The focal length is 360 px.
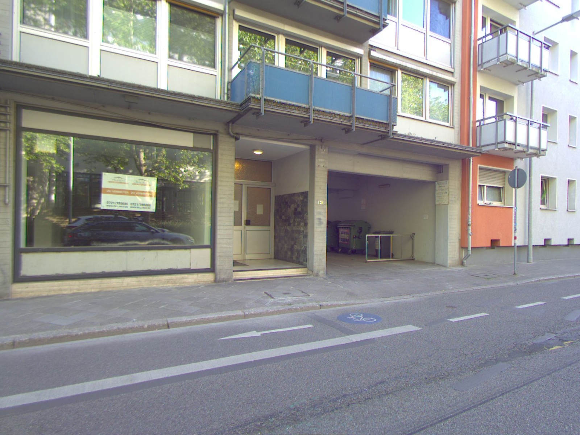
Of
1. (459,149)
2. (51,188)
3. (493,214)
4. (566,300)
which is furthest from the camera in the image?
(493,214)

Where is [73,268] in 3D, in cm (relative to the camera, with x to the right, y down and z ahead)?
(-417, 94, 718)

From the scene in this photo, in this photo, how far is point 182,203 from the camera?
38.0 feet

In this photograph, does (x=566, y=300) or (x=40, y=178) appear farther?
(x=40, y=178)

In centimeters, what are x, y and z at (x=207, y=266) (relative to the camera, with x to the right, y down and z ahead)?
(-186, 108, 825)

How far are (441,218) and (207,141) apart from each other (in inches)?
322

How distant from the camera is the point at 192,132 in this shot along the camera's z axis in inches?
320

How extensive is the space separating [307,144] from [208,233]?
3.48 metres

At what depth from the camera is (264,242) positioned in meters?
11.5

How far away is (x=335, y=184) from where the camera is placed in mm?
15939

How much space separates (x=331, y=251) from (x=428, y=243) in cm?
432

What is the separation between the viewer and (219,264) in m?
8.29

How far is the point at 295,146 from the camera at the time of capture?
988 centimetres

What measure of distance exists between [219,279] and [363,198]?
9.46 meters

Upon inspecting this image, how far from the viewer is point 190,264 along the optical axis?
26.7 ft

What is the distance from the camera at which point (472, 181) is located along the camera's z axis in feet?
39.7

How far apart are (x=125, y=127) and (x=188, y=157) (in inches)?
84.1

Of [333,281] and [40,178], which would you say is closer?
[333,281]

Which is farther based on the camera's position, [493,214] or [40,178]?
[493,214]

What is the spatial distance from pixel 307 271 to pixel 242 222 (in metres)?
2.88

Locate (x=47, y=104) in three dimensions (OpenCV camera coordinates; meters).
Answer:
(-4.45, -2.01, 6.89)

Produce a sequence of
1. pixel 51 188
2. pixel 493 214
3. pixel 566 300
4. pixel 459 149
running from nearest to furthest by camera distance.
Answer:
pixel 566 300 < pixel 459 149 < pixel 51 188 < pixel 493 214

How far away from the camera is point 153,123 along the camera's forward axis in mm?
7777
